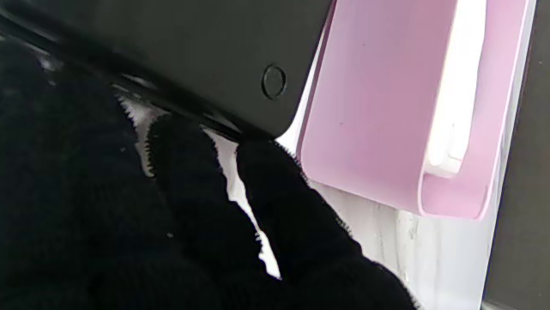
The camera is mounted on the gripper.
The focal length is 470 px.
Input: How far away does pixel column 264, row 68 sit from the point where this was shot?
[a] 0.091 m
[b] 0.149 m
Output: [b]
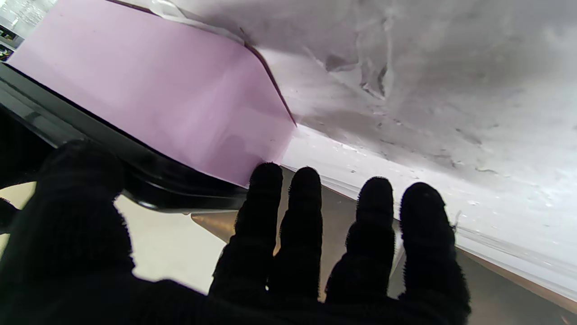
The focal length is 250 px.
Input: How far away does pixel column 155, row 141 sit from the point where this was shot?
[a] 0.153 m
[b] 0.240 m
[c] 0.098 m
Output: [c]
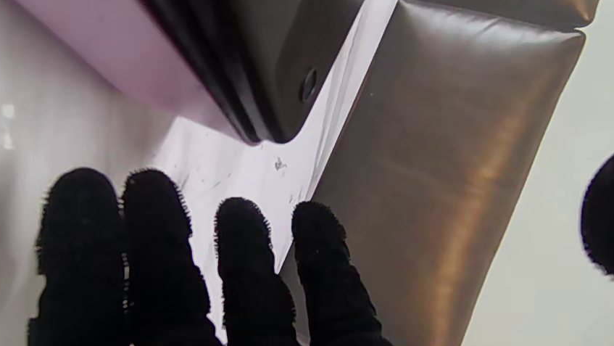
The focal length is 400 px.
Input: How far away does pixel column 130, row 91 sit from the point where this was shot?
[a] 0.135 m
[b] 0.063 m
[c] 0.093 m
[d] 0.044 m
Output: [a]
